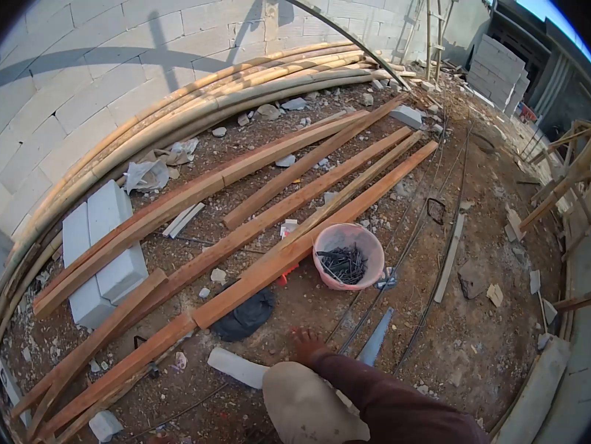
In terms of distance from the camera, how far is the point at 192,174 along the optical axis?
110.8 cm

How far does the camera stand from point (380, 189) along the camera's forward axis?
1.053m

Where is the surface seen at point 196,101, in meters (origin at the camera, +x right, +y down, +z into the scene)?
(-0.578, -0.724, 1.126)

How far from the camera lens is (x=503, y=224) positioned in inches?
42.66

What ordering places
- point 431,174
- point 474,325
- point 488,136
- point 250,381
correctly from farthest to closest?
point 488,136 → point 431,174 → point 474,325 → point 250,381

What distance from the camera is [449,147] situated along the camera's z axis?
1.474m

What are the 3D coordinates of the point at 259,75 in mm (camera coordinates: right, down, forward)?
(-237, -1004, 1306)

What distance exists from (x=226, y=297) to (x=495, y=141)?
3.061 metres

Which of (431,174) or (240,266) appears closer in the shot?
(240,266)

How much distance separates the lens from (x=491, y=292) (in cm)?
82.4

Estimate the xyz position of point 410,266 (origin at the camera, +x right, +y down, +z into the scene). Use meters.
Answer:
(0.514, 0.191, 0.904)

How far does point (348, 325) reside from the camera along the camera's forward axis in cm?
74.9

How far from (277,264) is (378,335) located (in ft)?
1.527

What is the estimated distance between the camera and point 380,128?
1394 mm

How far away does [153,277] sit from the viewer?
27.80 inches

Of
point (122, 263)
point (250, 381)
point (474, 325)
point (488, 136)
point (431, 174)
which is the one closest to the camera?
point (250, 381)

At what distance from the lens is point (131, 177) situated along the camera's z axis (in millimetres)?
892

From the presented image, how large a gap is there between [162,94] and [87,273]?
110.3 cm

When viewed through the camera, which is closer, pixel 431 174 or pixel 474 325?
pixel 474 325

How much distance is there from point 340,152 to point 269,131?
44.3 cm

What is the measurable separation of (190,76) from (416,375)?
1984 mm

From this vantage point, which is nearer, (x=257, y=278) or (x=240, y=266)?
(x=257, y=278)

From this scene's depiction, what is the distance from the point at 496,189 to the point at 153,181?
2.380 meters
